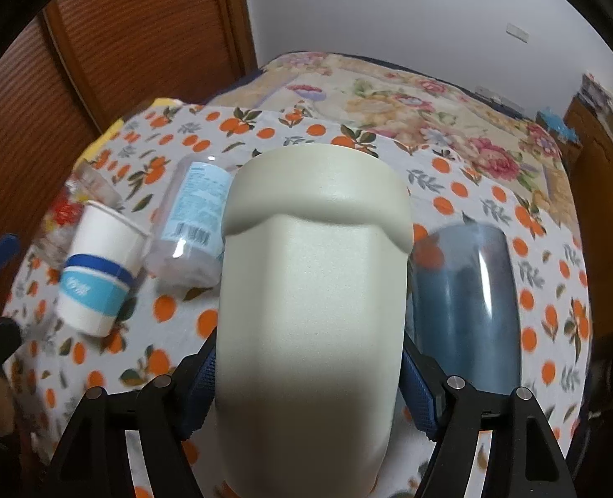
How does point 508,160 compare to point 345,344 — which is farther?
point 508,160

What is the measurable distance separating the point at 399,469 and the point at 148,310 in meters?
0.208

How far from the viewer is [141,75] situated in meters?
0.566

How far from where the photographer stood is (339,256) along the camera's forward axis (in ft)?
0.254

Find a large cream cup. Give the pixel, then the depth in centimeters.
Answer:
[311, 319], 7.2 centimeters

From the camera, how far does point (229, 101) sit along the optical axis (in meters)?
0.732

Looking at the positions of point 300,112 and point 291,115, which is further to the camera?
point 300,112

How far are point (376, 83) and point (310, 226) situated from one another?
3.407 feet

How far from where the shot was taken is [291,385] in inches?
2.60

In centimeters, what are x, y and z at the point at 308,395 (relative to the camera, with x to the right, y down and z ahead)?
(0.1, 4.2, 6.5)

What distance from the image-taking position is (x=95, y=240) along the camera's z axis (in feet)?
0.418

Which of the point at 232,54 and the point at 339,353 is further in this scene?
the point at 232,54

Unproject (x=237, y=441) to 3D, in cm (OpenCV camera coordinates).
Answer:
(-2.3, 6.4, 6.6)

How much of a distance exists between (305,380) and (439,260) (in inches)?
3.60

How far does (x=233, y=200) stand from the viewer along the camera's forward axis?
9.3 centimetres

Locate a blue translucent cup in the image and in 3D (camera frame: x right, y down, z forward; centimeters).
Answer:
(465, 311), at (7.4, 2.8, 10.0)

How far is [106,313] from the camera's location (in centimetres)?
13.6

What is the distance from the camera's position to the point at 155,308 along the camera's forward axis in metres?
0.165

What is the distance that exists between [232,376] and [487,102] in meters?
1.386
